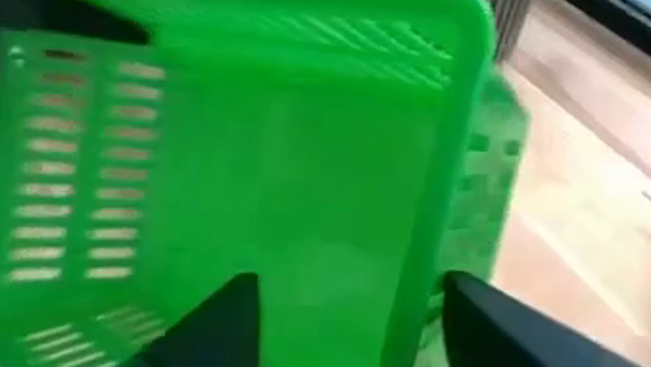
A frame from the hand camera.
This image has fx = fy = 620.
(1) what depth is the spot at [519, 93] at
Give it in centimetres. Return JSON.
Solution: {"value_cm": 42.6}
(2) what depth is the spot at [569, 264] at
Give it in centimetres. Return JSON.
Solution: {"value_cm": 33.4}
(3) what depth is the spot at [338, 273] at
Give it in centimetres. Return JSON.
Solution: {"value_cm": 17.9}
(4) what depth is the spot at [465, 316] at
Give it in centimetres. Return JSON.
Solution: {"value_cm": 9.4}
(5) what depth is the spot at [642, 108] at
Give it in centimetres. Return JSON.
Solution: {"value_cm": 42.1}
